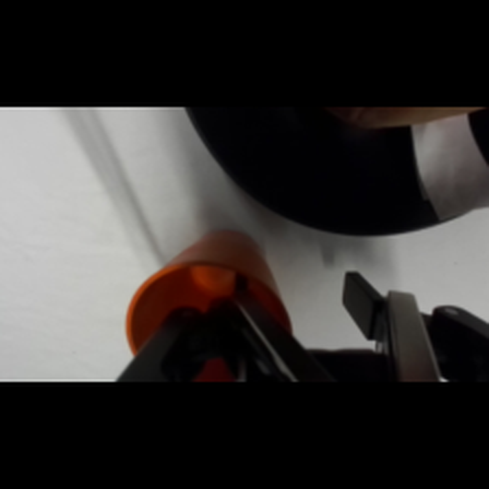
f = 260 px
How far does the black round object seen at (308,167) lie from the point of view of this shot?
6.0 in.
